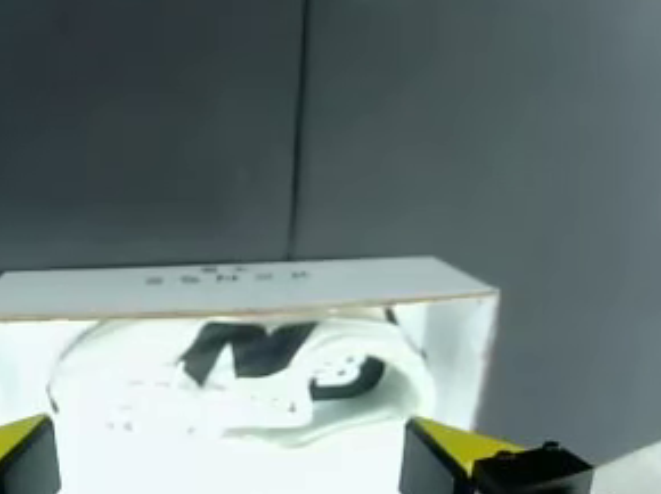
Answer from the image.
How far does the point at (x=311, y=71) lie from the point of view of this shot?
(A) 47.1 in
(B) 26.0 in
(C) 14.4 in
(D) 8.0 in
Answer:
C
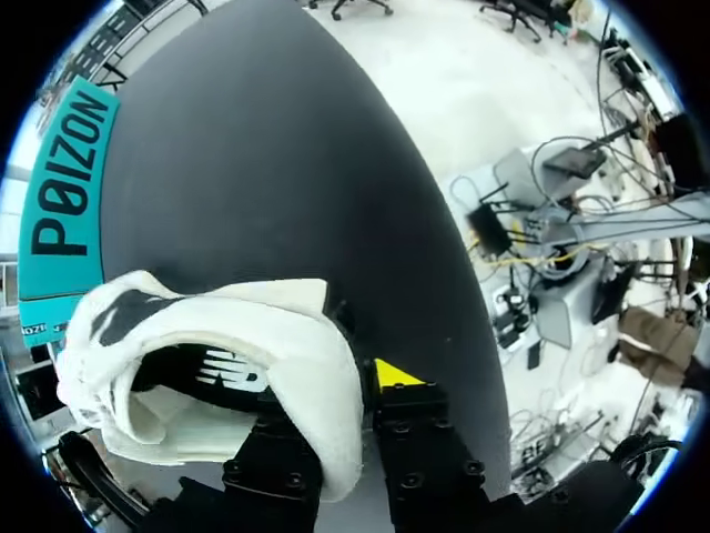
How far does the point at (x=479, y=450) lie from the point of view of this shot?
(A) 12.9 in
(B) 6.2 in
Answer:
B
